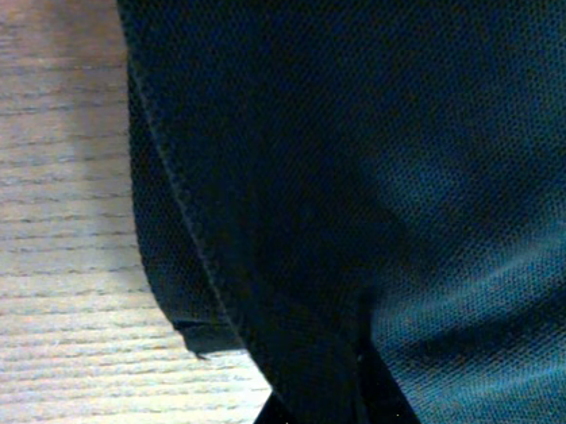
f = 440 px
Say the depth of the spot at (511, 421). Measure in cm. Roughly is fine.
10
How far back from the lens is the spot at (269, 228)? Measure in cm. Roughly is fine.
8
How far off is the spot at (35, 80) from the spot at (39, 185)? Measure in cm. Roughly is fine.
2
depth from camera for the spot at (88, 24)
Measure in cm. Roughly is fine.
7
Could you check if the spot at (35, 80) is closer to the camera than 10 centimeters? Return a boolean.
True
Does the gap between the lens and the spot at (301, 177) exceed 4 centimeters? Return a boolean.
True
